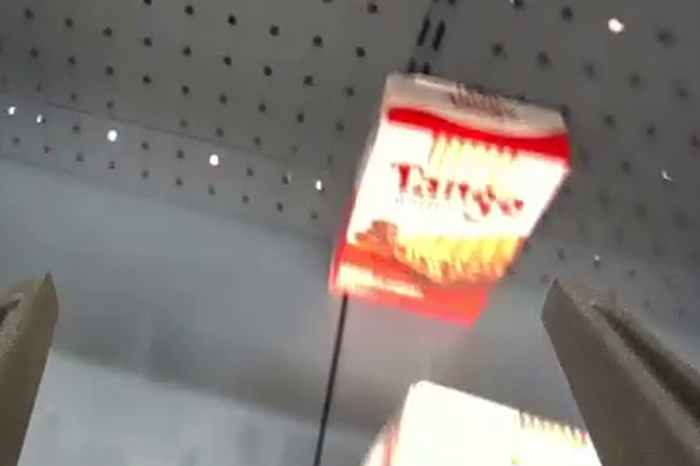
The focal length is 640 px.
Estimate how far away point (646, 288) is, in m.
0.46
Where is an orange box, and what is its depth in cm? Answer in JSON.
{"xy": [463, 171], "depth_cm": 36.3}
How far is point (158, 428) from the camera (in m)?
0.38
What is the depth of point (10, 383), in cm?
10.0
